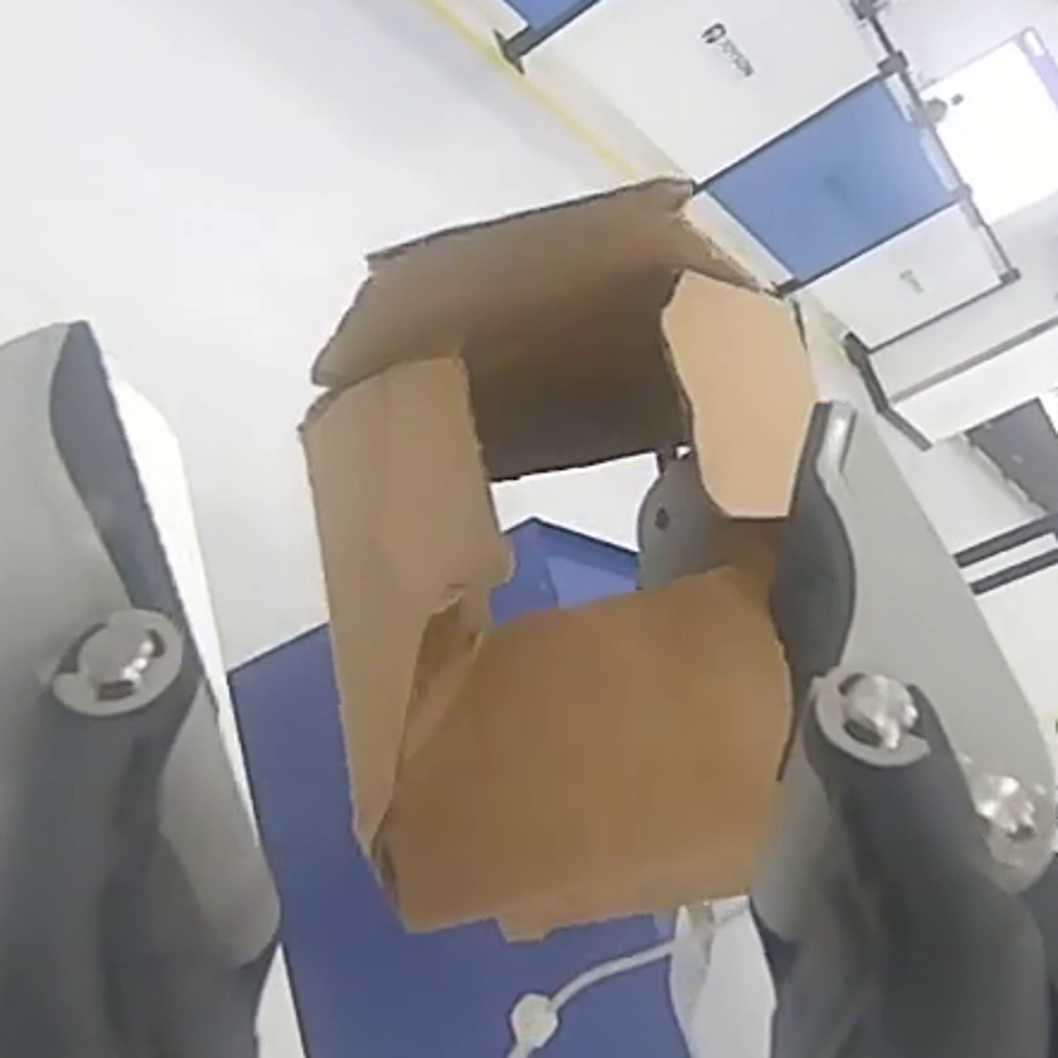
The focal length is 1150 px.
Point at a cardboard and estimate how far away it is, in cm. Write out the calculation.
Pixel: (574, 765)
Endpoints: (530, 213), (628, 914)
Span in the image = sqrt((628 - 530)^2 + (914 - 213)^2) = 708 px
Actual span ≈ 10.4 cm
Distance = focal length * actual span / span in the image = 1150 * 10.4 / 708 = 16.9 cm
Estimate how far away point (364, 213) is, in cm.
278.0
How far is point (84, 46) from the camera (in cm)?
213.9
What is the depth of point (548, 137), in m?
4.222
